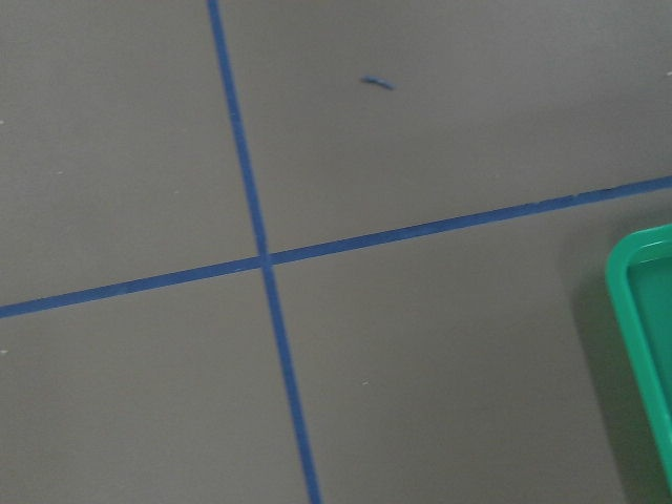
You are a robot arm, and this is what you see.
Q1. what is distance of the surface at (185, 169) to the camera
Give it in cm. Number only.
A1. 42.3

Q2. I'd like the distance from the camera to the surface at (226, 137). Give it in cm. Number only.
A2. 42.5

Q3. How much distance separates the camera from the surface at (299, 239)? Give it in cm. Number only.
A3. 41.4

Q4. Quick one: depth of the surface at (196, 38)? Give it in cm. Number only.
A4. 43.5

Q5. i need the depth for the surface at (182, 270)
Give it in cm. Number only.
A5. 41.4

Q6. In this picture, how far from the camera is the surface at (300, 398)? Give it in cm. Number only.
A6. 40.1

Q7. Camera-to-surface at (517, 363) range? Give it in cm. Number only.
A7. 39.8

